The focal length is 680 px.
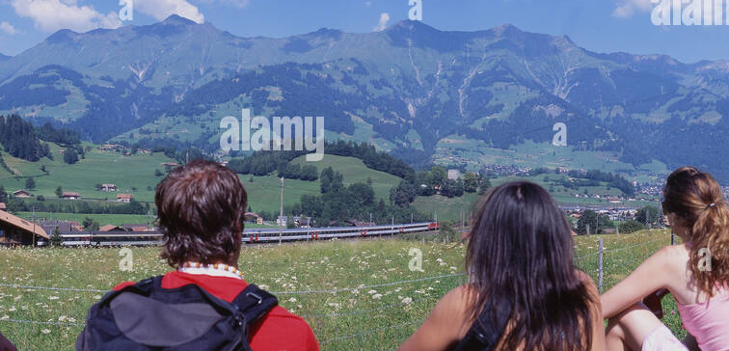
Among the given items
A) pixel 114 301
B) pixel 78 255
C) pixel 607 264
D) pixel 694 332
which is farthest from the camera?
pixel 78 255

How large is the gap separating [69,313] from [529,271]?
856 cm

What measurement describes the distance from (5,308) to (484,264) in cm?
899

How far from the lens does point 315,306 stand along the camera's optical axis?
10379 millimetres

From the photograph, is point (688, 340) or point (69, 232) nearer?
point (688, 340)

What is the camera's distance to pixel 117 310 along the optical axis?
2.36m

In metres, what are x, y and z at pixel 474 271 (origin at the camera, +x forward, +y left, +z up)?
(2.81, -0.43, -0.38)

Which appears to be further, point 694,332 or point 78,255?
point 78,255

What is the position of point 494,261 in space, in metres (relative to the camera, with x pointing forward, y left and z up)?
(2.75, -0.50, -0.34)

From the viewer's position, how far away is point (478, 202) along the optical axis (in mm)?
3012

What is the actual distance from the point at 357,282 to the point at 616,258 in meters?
6.56

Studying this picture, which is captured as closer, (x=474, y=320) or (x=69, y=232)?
(x=474, y=320)

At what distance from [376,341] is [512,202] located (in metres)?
5.74

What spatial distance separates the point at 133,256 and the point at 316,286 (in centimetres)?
1554

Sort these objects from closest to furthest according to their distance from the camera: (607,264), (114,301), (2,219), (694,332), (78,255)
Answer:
(114,301) < (694,332) < (607,264) < (78,255) < (2,219)

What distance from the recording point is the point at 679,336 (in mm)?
6895

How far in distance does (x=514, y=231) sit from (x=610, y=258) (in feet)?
50.9

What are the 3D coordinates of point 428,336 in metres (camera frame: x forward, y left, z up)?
(2.81, -0.25, -0.65)

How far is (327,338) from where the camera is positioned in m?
7.90

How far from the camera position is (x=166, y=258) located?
2.76 m

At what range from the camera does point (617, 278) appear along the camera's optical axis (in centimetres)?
1367

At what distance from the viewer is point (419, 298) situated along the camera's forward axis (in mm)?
11193

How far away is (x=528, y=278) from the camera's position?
273 centimetres
